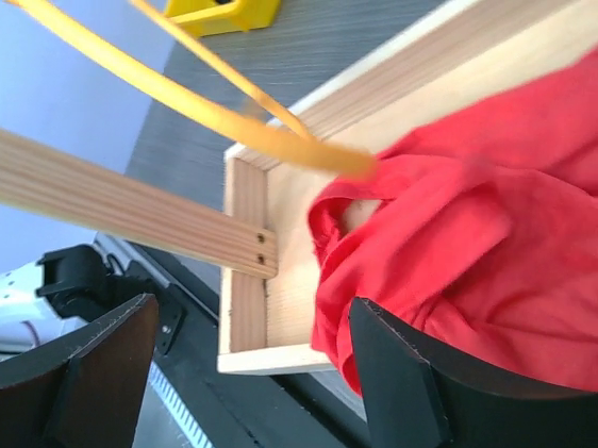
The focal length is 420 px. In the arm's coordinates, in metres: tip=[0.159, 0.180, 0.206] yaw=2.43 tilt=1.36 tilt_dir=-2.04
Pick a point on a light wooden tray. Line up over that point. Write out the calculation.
Light wooden tray: pixel (476, 48)
Spot straight below the gripper: (472, 355)
Offset right in the picture ≈ 0.048 m
Offset up in the picture ≈ 0.211 m
Picture right, in the arm's axes = (cos(yaw), sin(yaw)) = (cos(2.43), sin(2.43)) = (-0.757, 0.653)
Picture up, in the arm's axes = (-sin(yaw), cos(yaw)) = (-0.653, -0.757)
Move = offset right * picture right + offset up * picture up = 0.048 * (-0.757, 0.653) + 0.211 * (-0.653, -0.757) = (-0.174, -0.128) m
Goal = tip + move = (0.159, 0.180) + (-0.174, -0.128) = (-0.015, 0.052) m
Length of the move = sqrt((-0.174)^2 + (-0.128)^2) = 0.216 m
Lined up already (within 0.02 m)? 0.216 >= 0.02, so no
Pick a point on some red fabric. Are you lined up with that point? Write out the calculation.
Red fabric: pixel (476, 250)
Spot straight below the gripper: (472, 355)
Offset right in the picture ≈ 0.032 m
Offset up in the picture ≈ 0.050 m
Picture right, in the arm's axes = (cos(yaw), sin(yaw)) = (cos(2.43), sin(2.43)) = (-0.757, 0.653)
Picture up, in the arm's axes = (-sin(yaw), cos(yaw)) = (-0.653, -0.757)
Move = offset right * picture right + offset up * picture up = 0.032 * (-0.757, 0.653) + 0.050 * (-0.653, -0.757) = (-0.057, -0.017) m
Goal = tip + move = (0.159, 0.180) + (-0.057, -0.017) = (0.102, 0.163) m
Length of the move = sqrt((-0.057)^2 + (-0.017)^2) = 0.059 m
Lined up (within 0.02 m)? 0.059 >= 0.02, so no
